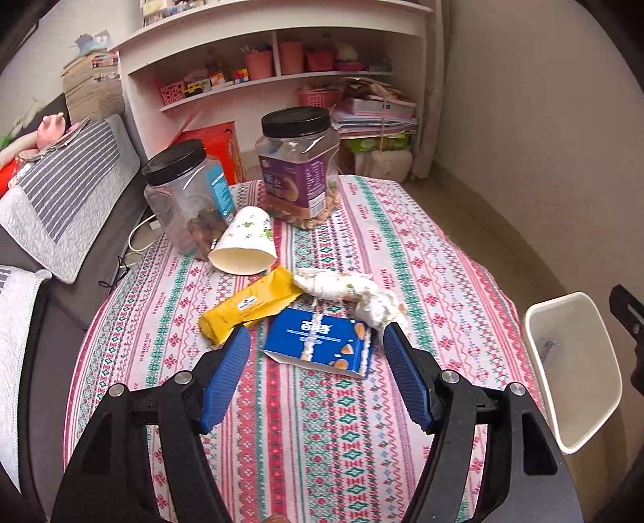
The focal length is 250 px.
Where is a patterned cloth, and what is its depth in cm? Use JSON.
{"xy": [342, 443], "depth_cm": 17.9}
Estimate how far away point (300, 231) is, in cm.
37.2
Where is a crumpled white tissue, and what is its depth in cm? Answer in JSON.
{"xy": [354, 292], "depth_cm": 26.5}
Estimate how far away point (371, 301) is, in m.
0.24
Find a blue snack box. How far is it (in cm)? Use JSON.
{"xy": [319, 348], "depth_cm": 22.8}
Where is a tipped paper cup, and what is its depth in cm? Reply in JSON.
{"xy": [245, 246], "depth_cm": 28.5}
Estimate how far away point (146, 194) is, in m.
0.27
